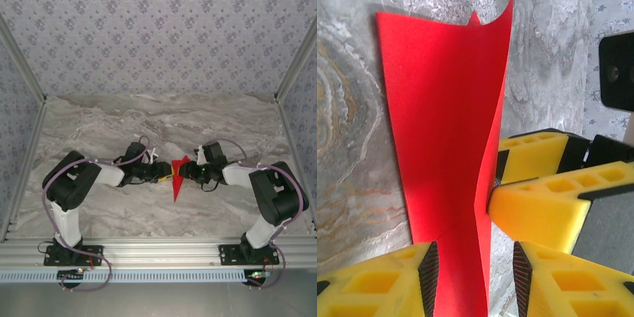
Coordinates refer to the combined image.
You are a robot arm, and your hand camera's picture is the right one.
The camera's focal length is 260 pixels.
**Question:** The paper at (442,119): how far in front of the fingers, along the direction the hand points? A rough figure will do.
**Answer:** 42 millimetres

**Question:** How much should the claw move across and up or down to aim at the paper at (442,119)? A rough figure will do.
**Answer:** 15 millimetres to the left, 38 millimetres up

